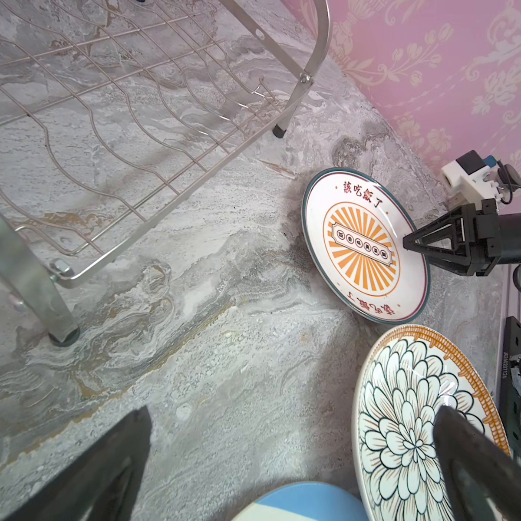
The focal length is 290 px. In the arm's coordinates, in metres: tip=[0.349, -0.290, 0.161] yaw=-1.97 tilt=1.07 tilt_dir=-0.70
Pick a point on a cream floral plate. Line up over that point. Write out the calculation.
Cream floral plate: pixel (418, 375)
Going straight down, the gripper lands at: (189, 432)
Offset right in the image ≈ 0.240 m
Offset up in the image ≈ 0.051 m
Image right, in the arm's axes = (cos(yaw), sin(yaw)) = (cos(-1.97), sin(-1.97)) = (-0.389, -0.921)
Image up, in the arm's axes = (-sin(yaw), cos(yaw)) = (0.921, -0.389)
Move = offset right * image right + offset up * image up = 0.240 * (-0.389, -0.921) + 0.051 * (0.921, -0.389) = (-0.046, -0.241) m
Goal = tip + move = (0.349, -0.290) + (-0.046, -0.241) = (0.303, -0.531) m
Distance to move = sqrt((-0.046)^2 + (-0.241)^2) = 0.245 m
Lined up to begin with (within 0.02 m)? 0.245 >= 0.02, so no
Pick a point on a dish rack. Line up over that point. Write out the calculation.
Dish rack: pixel (4, 77)
Going straight down, the gripper lands at: (189, 432)
Offset right in the image ≈ -0.192 m
Offset up in the image ≈ 0.241 m
Image right, in the arm's axes = (cos(yaw), sin(yaw)) = (cos(-1.97), sin(-1.97)) = (-0.389, -0.921)
Image up, in the arm's axes = (-sin(yaw), cos(yaw)) = (0.921, -0.389)
Move = offset right * image right + offset up * image up = -0.192 * (-0.389, -0.921) + 0.241 * (0.921, -0.389) = (0.297, 0.083) m
Goal = tip + move = (0.349, -0.290) + (0.297, 0.083) = (0.646, -0.207) m
Distance to move = sqrt(0.297^2 + 0.083^2) = 0.308 m
Lined up to begin with (within 0.02 m)? 0.308 >= 0.02, so no
